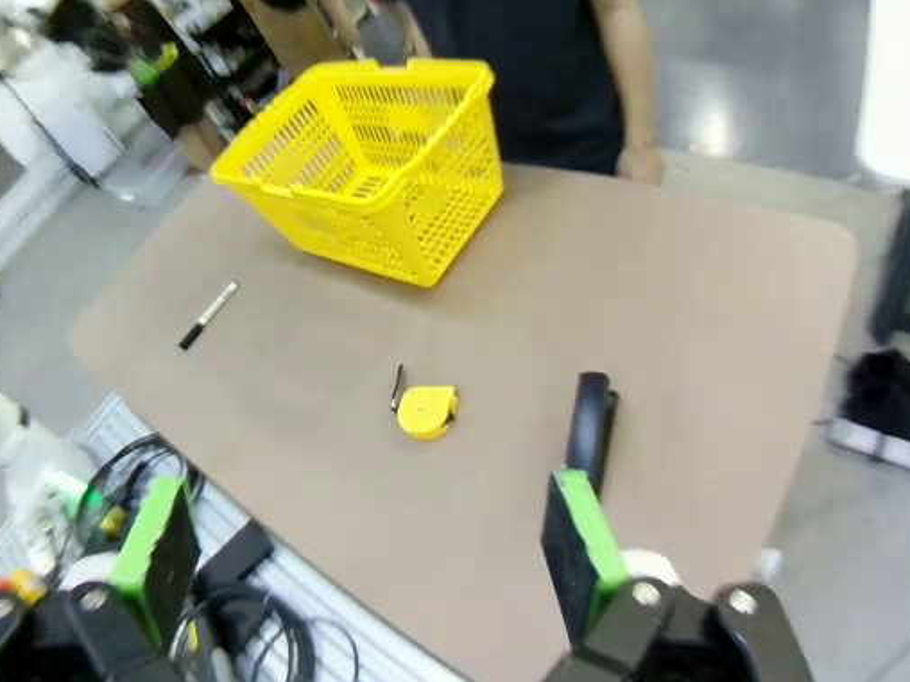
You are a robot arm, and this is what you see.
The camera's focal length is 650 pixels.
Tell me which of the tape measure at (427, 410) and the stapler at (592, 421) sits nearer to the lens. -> The stapler
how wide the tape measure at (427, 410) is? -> 6.3 cm
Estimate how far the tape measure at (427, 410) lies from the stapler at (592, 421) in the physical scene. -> 18.6 cm
